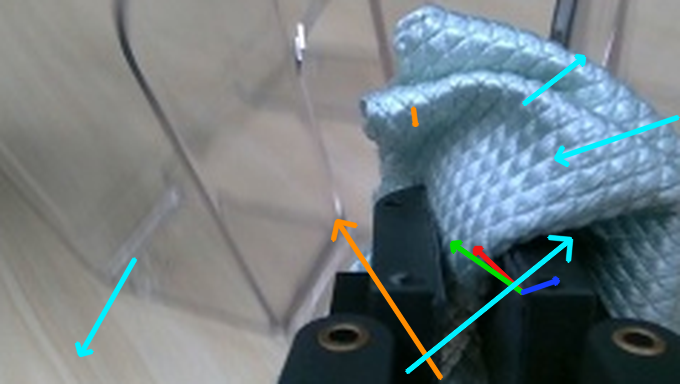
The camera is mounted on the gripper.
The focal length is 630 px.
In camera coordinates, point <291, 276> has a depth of 220 millimetres.
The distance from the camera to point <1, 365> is 223 millimetres.
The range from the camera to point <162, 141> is 285 millimetres.
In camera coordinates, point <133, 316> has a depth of 224 millimetres.
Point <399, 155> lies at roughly 98 millimetres from the camera.
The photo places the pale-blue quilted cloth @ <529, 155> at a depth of 82 millimetres.
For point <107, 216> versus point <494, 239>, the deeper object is point <107, 216>.
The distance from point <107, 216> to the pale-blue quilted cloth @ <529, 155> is 215 millimetres.
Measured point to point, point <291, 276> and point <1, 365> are 103 millimetres apart.
